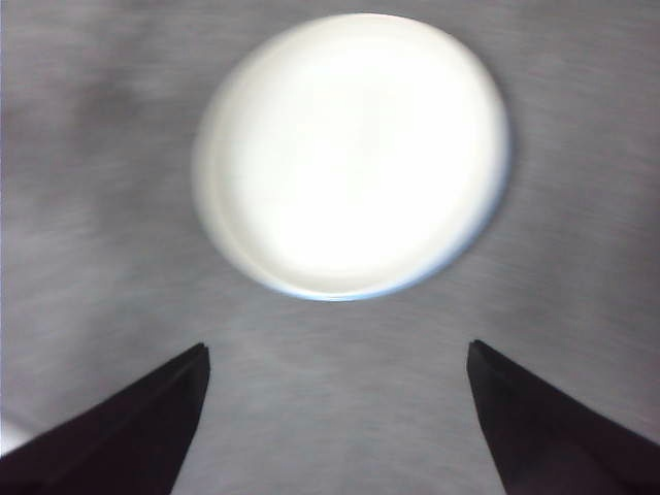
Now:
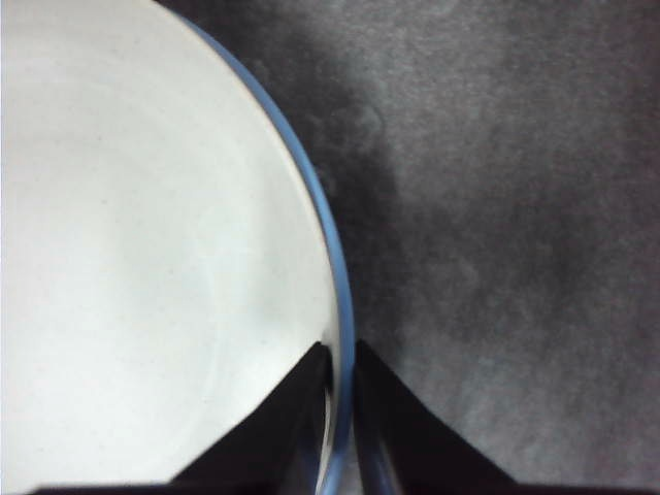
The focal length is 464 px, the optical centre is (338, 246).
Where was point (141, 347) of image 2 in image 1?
[369, 184]
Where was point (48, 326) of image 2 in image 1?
[323, 172]
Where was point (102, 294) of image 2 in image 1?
[354, 161]
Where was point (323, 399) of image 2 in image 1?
on the gripper
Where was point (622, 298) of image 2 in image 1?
[595, 177]
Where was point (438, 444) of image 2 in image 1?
on the gripper
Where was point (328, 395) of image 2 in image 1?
on the gripper
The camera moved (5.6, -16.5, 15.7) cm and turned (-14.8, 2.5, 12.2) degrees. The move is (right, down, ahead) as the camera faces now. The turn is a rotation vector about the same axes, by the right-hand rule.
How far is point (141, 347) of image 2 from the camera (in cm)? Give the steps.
Match in image 1: (369, 184)
Lens distortion: small
With the camera's turn undone = (369, 184) rotated by (14.8, -2.5, -12.2) degrees = (322, 52)
Parallax in y = 52 − 347 = -295 px
Pixels from centre = 52 − 246 = -194 px
Depth = (focal length × move down − pixels from centre × move ahead) ÷ parallax = (464 × (-16.5) − (-194) × 15.7) ÷ (-295) = (-7656 − (-3045.8)) ÷ (-295) = -4610.2 ÷ (-295) = 15.6 cm
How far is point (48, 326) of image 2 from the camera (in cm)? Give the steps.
Match in image 1: (323, 172)
Lens distortion: small
With the camera's turn undone = (323, 172) rotated by (14.8, -2.5, -12.2) degrees = (271, 49)
Parallax in y = 49 − 326 = -277 px
Pixels from centre = 49 − 246 = -197 px
Depth = (focal length × move down − pixels from centre × move ahead) ÷ parallax = (464 × (-16.5) − (-197) × 15.7) ÷ (-277) = (-7656 − (-3092.9)) ÷ (-277) = -4563.1 ÷ (-277) = 16.5 cm
